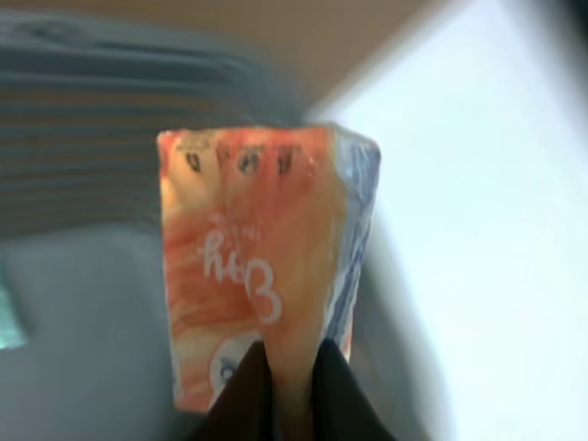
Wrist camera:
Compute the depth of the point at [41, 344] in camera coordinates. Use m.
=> 0.333 meters
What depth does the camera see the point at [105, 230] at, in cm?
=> 39.2 centimeters
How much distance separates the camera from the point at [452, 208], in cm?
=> 56.8 centimeters
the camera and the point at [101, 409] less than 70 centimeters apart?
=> yes
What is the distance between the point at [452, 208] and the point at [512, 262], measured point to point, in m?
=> 0.105 meters
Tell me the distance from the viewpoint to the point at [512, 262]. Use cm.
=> 51.8 centimeters
